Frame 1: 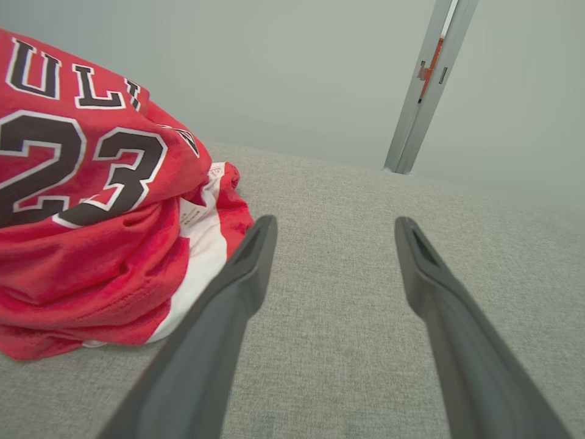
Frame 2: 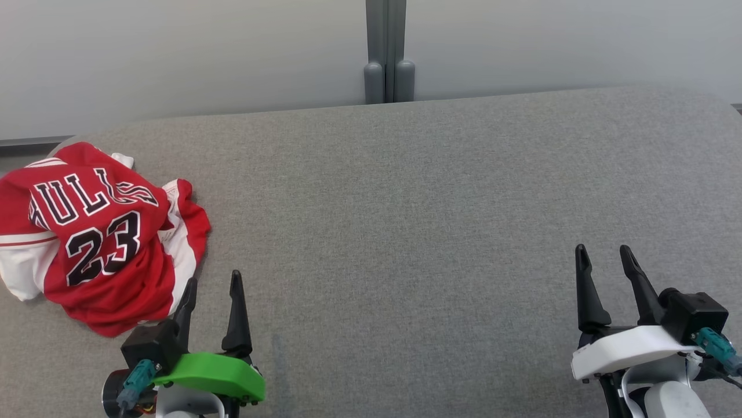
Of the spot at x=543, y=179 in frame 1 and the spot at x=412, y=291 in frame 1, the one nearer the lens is the spot at x=412, y=291 in frame 1.
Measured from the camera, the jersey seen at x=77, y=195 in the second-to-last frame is 196 mm away.
